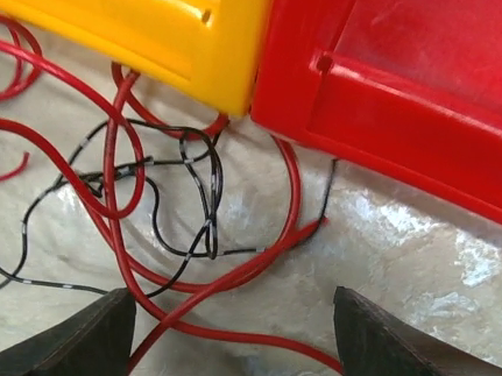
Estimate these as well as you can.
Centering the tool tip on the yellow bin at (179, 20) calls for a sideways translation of 0.5 inches left.
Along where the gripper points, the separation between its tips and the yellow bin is 1.1 inches.
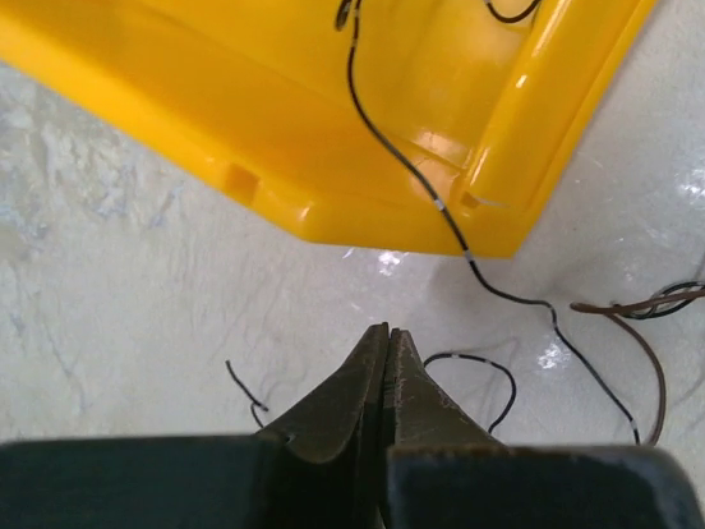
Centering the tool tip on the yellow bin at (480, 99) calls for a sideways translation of 1.1 inches right.
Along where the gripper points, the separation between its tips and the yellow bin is 2.2 inches.
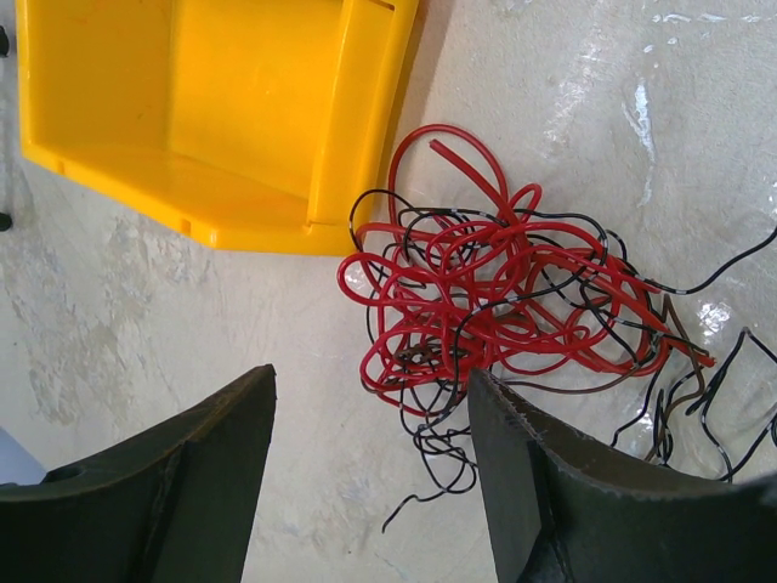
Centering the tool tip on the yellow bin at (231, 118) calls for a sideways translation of 3.4 inches left.
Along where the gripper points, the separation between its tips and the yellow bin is 6.9 inches.
